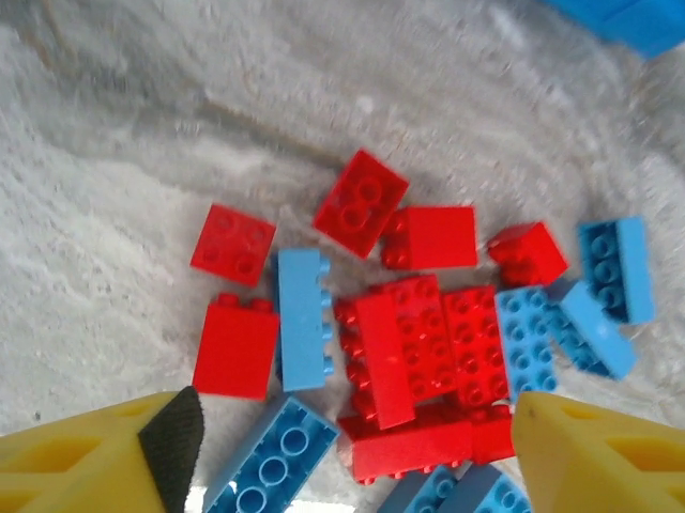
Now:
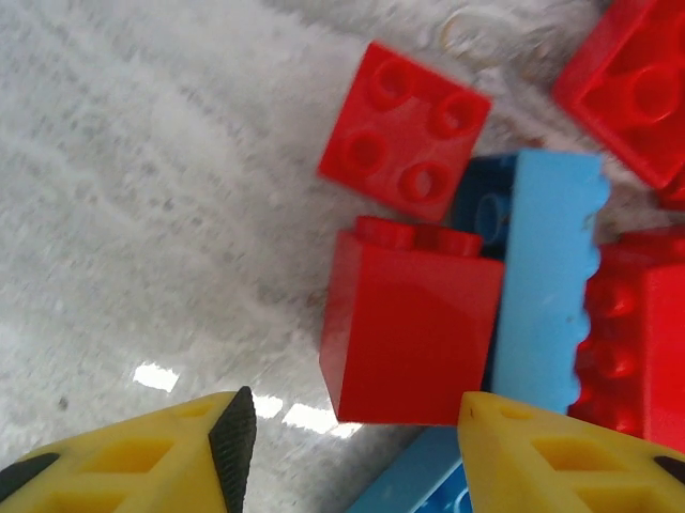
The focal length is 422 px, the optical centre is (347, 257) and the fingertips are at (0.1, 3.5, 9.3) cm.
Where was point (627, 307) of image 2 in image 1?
[353, 320]
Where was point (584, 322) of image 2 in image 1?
[326, 328]
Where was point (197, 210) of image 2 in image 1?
[125, 290]
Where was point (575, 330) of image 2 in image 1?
[321, 334]
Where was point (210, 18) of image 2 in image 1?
[131, 191]
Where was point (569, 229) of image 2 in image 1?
[308, 284]
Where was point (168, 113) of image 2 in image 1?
[108, 240]
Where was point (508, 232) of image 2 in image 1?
[279, 289]
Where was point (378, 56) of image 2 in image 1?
[216, 209]
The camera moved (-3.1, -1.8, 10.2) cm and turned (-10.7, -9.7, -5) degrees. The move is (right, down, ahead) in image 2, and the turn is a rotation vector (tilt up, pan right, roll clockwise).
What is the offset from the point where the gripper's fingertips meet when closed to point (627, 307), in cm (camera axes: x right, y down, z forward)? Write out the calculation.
Match in image 1: (353, 320)
Lens distortion: small
Without the rotation = (353, 320) rotated by (10.7, 9.7, 5) degrees = (423, 244)
Disparity in x = 423 - 627 = -204 px
Pixels from centre = 423 - 347 = 76 px
Depth = (focal length * move right - pixels from centre * move ahead) / disparity = (422 * (-3.1) - 76 * 10.2) / (-204) = (-1308.2 - 775.2) / (-204) = -2083.4 / (-204) = 10.2 cm
Right of the camera = (x - centre x) * depth / focal length = (627 - 347) * 10.2 / 422 = 6.8 cm
Down from the camera = (y - centre y) * depth / focal length = (307 - 257) * 10.2 / 422 = 1.2 cm
Offset = (right, down, depth) - fingertips = (6.8, 1.2, 10.2) - (0.1, 3.5, 9.3) = (6.7, -2.3, 0.9) cm
Between the fingers? no
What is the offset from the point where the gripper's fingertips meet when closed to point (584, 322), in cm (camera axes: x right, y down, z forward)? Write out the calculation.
Match in image 1: (326, 328)
Lens distortion: small
Without the rotation = (326, 328) rotated by (10.7, 9.7, 5) degrees = (395, 250)
Disparity in x = 395 - 584 = -189 px
Pixels from centre = 395 - 347 = 48 px
Depth = (focal length * move right - pixels from centre * move ahead) / disparity = (422 * (-3.1) - 48 * 10.2) / (-189) = (-1308.2 - 489.6) / (-189) = -1797.8 / (-189) = 9.5 cm
Right of the camera = (x - centre x) * depth / focal length = (584 - 347) * 9.5 / 422 = 5.3 cm
Down from the camera = (y - centre y) * depth / focal length = (322 - 257) * 9.5 / 422 = 1.5 cm
Offset = (right, down, depth) - fingertips = (5.3, 1.5, 9.5) - (0.1, 3.5, 9.3) = (5.2, -2.0, 0.2) cm
Between the fingers? no
